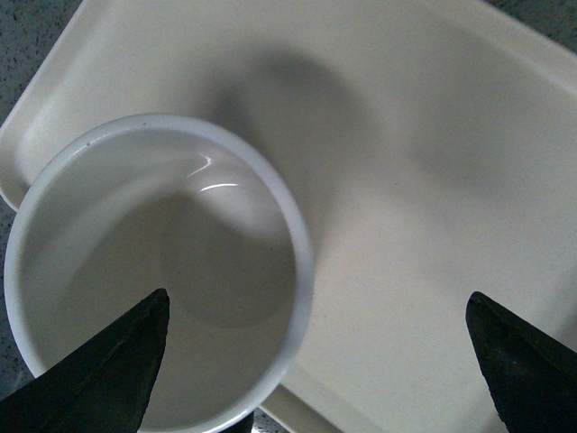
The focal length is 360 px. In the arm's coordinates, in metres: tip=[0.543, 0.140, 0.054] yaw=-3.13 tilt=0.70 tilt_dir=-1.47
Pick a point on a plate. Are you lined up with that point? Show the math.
Plate: pixel (433, 180)
Spot straight below the gripper: (316, 301)
Error right in the picture: about 0.055 m
Error up in the picture: about 0.053 m
Picture right, in the arm's axes = (cos(yaw), sin(yaw)) = (cos(-3.13), sin(-3.13)) = (-1.000, -0.012)
Picture up, in the arm's axes = (-sin(yaw), cos(yaw)) = (0.012, -1.000)
Move = error right * picture right + error up * picture up = 0.055 * (-1.000, -0.012) + 0.053 * (0.012, -1.000) = (-0.054, -0.054) m
New position = tip + move = (0.543, 0.140) + (-0.054, -0.054) = (0.489, 0.086) m
Length of the move = sqrt((-0.054)^2 + (-0.054)^2) = 0.076 m
Lined up (within 0.02 m)? 0.076 >= 0.02, so no
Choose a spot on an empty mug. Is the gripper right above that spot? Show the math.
Empty mug: pixel (154, 271)
Spot straight below the gripper: (316, 301)
Error right in the picture: about -0.077 m
Error up in the picture: about 0.009 m
Picture right, in the arm's axes = (cos(yaw), sin(yaw)) = (cos(-3.13), sin(-3.13)) = (-1.000, -0.012)
Picture up, in the arm's axes = (-sin(yaw), cos(yaw)) = (0.012, -1.000)
Move = error right * picture right + error up * picture up = -0.077 * (-1.000, -0.012) + 0.009 * (0.012, -1.000) = (0.077, -0.008) m
New position = tip + move = (0.543, 0.140) + (0.077, -0.008) = (0.620, 0.132) m
Length of the move = sqrt(0.077^2 + (-0.008)^2) = 0.077 m
Lined up (within 0.02 m)? 0.077 >= 0.02, so no
